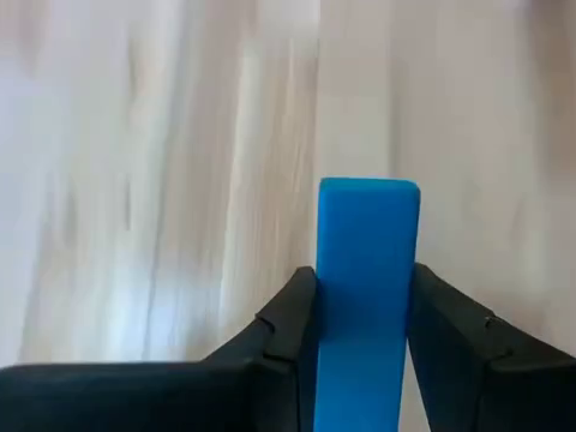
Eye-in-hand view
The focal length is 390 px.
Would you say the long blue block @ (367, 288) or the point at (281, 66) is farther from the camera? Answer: the point at (281, 66)
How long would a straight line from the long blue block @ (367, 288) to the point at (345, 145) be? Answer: around 13.7 centimeters
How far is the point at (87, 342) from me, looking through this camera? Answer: around 19.0 centimeters
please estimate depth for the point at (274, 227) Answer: around 20.6 centimeters
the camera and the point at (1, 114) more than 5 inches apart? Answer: yes
